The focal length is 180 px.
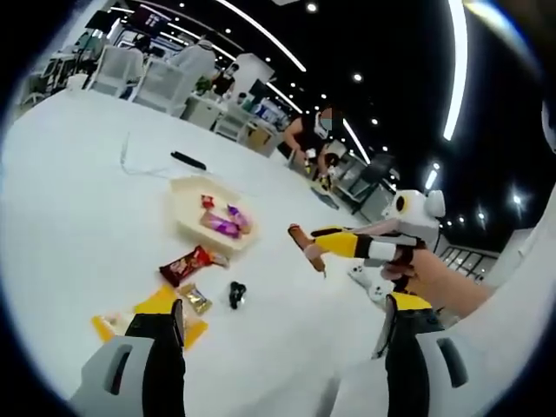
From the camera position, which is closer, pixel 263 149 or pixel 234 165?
pixel 234 165

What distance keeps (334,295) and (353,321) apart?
8.8cm

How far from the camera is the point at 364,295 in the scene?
0.527 meters

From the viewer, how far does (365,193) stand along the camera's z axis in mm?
1930

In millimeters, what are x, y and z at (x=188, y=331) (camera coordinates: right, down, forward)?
(-106, 137, 161)

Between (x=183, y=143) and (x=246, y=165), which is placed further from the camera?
(x=246, y=165)

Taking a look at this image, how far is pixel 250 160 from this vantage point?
37.08 inches

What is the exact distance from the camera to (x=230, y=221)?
361 millimetres

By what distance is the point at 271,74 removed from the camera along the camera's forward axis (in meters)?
4.444

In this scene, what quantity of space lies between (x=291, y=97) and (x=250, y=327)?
580.7cm

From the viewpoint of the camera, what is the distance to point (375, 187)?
187.3cm

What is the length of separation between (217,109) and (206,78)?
0.687 meters

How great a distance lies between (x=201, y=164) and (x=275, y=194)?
1.110 ft

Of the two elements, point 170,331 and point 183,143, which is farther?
point 183,143

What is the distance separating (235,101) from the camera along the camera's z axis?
3.796 meters

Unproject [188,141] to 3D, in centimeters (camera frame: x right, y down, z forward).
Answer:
(-35.7, -27.5, 60.5)

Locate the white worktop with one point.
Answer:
(70, 199)

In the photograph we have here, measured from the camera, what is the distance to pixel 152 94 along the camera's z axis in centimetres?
106.4
